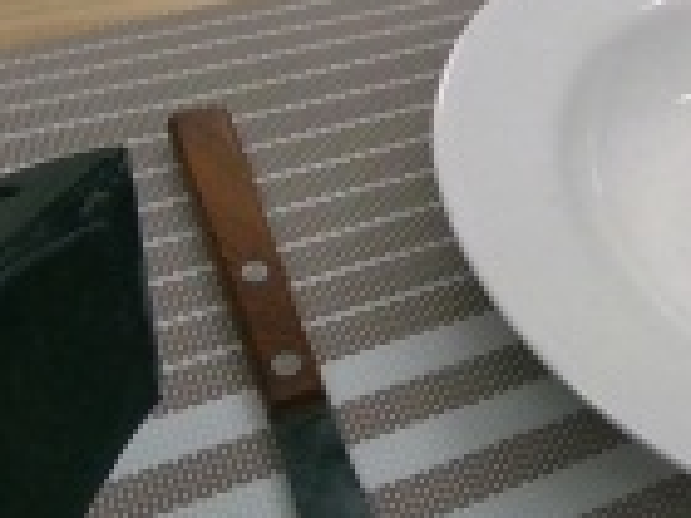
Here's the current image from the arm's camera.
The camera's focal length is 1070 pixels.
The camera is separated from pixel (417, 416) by 0.24 m.
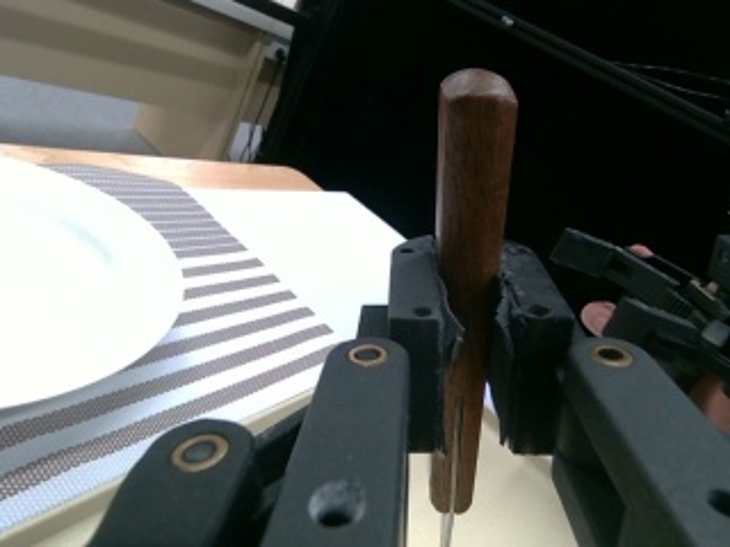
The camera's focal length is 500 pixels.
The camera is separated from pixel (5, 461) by 0.22 m.
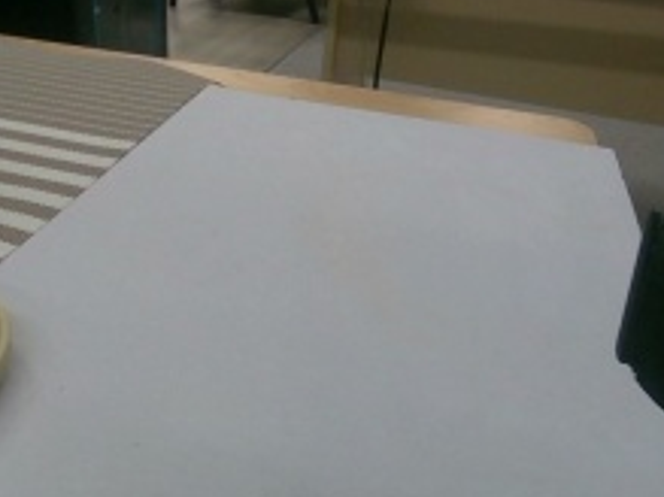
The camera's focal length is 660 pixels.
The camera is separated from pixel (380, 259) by 0.29 m.
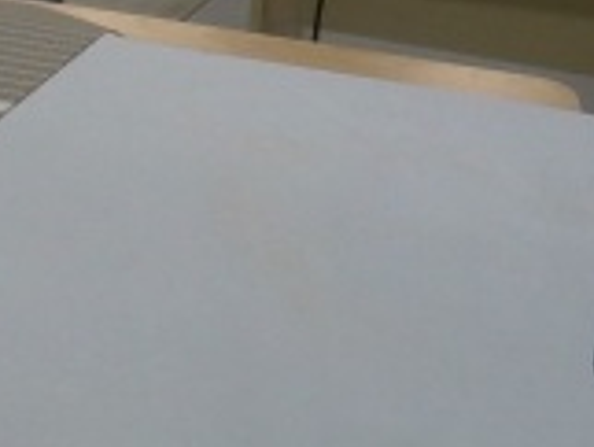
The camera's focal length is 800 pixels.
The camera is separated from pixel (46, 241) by 0.27 m.
